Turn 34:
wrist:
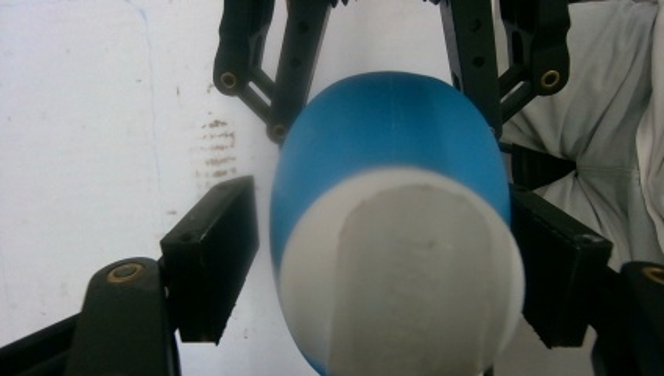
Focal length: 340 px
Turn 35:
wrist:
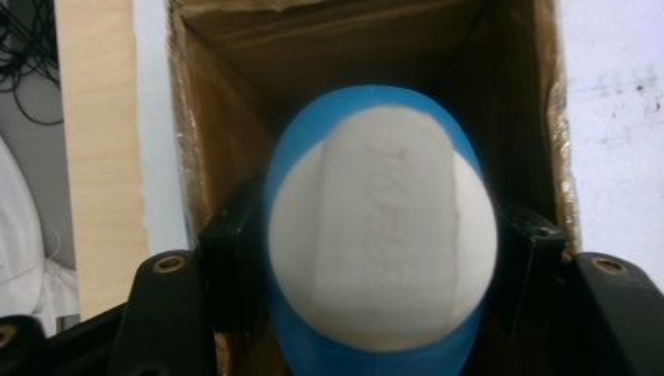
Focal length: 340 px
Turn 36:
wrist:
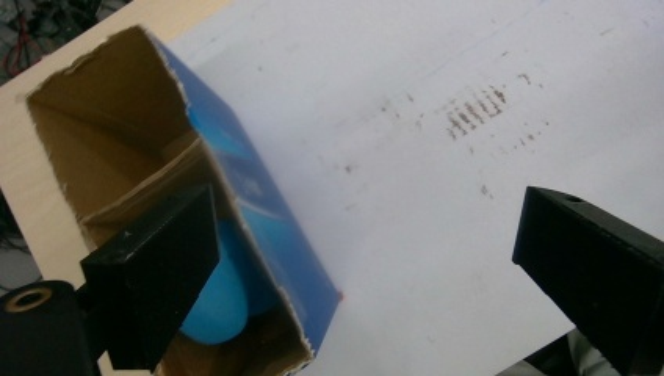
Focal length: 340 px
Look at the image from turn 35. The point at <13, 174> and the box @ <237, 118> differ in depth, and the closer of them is the box @ <237, 118>.
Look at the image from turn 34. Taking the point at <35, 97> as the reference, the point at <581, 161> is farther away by 10 centimeters.
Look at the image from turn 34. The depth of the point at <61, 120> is 32 centimeters.
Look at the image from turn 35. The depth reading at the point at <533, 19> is 9 centimeters.
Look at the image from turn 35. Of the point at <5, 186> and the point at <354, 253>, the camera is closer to the point at <354, 253>.
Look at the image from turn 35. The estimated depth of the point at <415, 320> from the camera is 6 centimeters.
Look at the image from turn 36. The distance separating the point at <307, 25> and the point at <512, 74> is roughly 23 centimeters.
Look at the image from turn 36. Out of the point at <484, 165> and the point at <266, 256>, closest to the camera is the point at <266, 256>.
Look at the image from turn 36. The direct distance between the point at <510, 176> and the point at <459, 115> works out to 8 centimeters.
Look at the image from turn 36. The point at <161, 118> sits 34 centimeters from the camera.
